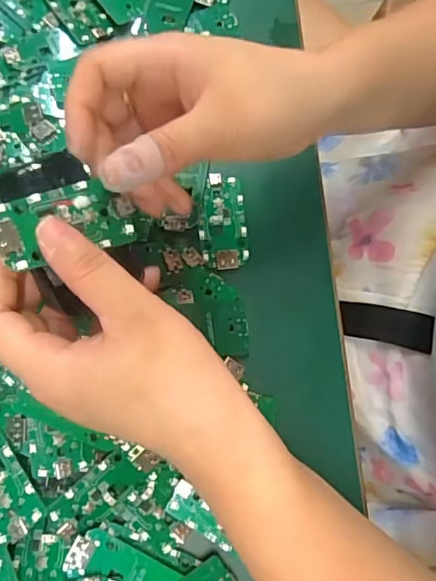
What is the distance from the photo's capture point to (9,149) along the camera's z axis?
0.311 meters

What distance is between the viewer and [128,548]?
0.266 metres

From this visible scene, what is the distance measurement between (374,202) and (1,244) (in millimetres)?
274

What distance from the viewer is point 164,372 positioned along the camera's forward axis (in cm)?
17.9

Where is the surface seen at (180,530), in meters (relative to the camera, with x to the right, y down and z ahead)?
(-0.022, 0.129, 0.276)

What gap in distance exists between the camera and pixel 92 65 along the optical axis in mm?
217

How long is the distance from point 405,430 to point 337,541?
0.157 m

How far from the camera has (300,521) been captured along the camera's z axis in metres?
0.193

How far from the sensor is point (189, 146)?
0.715 ft

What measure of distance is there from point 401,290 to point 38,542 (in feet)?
0.857

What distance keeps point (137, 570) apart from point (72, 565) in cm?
3.4

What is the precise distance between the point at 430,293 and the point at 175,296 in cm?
15.9

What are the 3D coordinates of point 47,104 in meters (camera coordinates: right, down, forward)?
(-0.115, -0.124, 0.327)

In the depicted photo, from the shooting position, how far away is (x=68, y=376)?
0.592ft

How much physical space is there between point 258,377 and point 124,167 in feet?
0.511

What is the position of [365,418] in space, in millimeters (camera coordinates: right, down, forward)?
(94, 85, 361)

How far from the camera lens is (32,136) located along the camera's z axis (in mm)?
313

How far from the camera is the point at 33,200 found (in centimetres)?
20.4
